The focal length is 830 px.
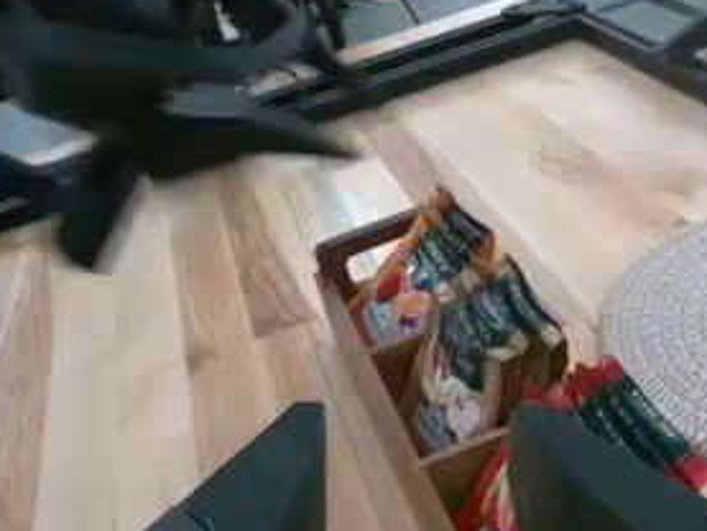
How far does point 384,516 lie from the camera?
357 millimetres

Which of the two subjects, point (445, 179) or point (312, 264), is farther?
point (445, 179)

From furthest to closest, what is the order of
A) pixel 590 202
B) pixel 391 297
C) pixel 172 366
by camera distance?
pixel 590 202
pixel 172 366
pixel 391 297

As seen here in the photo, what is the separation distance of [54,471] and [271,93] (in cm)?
44.8

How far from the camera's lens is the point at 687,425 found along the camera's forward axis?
1.152 ft

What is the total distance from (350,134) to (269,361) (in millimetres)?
296

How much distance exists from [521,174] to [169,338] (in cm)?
26.4

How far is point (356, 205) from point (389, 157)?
2.81 inches

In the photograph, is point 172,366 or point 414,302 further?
point 172,366

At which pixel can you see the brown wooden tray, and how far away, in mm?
[445, 493], 316 mm

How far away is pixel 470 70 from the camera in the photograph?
30.04 inches

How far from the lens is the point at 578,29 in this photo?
0.759 meters

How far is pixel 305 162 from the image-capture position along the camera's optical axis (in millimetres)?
689

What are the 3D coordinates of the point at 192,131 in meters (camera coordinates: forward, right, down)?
(0.311, -0.061, -0.050)

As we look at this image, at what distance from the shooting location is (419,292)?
398 mm

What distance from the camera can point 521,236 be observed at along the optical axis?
20.39 inches

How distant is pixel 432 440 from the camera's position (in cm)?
35.3

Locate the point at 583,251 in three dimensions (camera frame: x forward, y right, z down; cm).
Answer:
(48.6, 13.4, -0.8)
